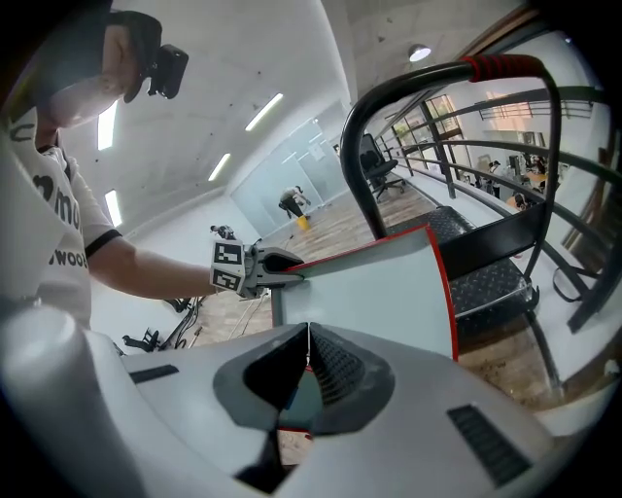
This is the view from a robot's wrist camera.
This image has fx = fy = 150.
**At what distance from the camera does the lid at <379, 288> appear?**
Approximately 0.21 metres.

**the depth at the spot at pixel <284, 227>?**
Approximately 5.32 metres.

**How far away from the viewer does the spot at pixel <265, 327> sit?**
Approximately 1.27 metres.

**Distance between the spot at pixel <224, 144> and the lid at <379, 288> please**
Approximately 5.77 metres.

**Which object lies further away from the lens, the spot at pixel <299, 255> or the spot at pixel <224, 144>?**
The spot at pixel <224, 144>.

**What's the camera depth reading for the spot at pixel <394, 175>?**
Approximately 2.80 metres.

